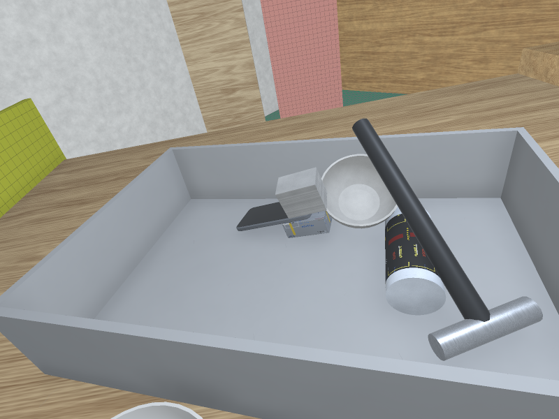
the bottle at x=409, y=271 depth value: 36.6 centimeters.
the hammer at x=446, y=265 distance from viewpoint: 35.8 centimeters.
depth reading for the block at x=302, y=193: 43.6 centimeters.
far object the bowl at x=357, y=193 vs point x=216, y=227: Point x=216, y=227.
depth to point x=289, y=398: 28.7 centimeters.
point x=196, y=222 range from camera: 63.4 centimeters.
